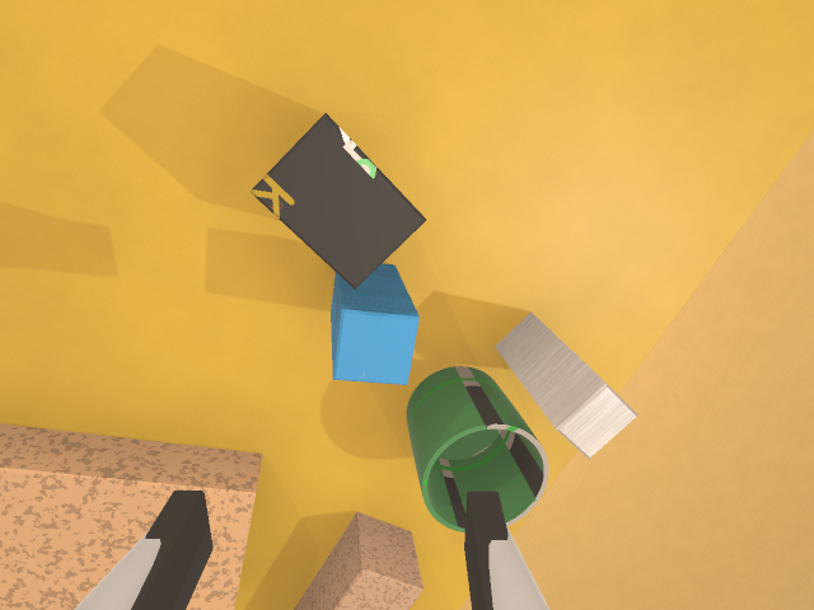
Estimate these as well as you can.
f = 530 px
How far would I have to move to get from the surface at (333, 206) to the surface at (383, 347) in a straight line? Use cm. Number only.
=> 4.6
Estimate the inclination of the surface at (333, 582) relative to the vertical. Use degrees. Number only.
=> 0
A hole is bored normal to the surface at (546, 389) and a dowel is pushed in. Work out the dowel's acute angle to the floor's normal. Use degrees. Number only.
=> 90
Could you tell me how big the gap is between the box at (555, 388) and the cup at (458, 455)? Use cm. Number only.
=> 1.0
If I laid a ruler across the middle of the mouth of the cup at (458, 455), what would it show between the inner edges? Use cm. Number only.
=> 4.4
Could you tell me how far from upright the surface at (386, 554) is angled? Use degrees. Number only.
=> 0
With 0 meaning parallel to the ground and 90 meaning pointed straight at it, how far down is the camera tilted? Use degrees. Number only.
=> 69
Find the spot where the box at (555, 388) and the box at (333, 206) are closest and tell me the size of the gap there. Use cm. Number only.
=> 8.0
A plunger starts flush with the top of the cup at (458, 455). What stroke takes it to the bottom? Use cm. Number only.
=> 4.3
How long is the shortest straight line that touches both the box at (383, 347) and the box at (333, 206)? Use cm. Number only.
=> 0.8
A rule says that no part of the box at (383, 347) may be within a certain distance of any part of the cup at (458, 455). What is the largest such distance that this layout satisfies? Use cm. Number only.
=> 3.3
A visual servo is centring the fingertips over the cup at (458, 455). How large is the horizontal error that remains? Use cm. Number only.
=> 7.6
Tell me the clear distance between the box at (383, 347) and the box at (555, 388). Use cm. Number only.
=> 5.0
